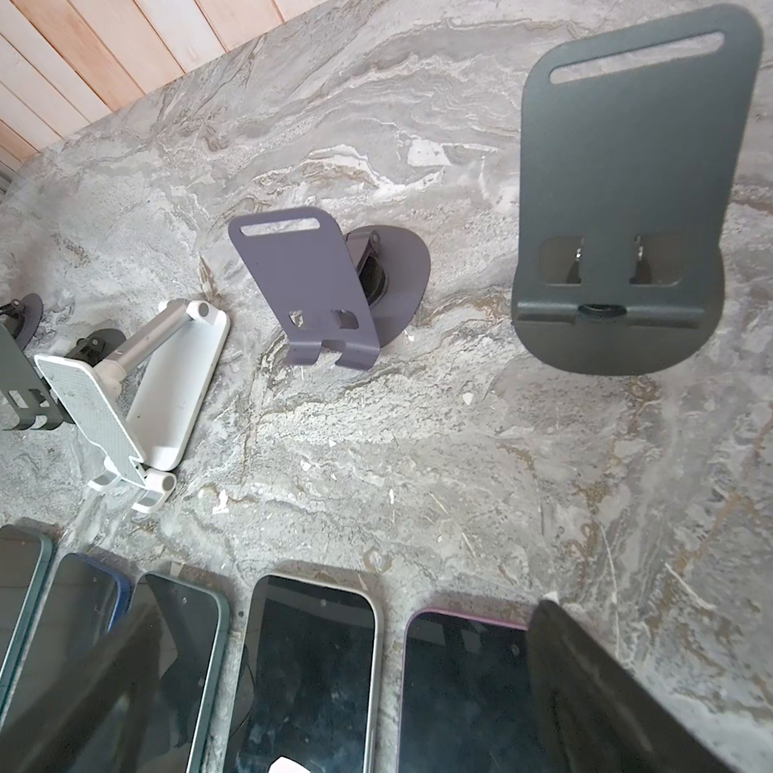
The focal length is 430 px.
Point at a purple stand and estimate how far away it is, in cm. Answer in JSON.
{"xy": [318, 272], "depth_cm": 20.1}
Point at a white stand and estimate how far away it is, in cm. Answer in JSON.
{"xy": [194, 328], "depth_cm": 31.5}
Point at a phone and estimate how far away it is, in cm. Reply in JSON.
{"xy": [310, 669], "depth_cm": 19.3}
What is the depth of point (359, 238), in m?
0.26
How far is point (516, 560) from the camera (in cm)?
17.8
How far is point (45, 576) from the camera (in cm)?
31.5
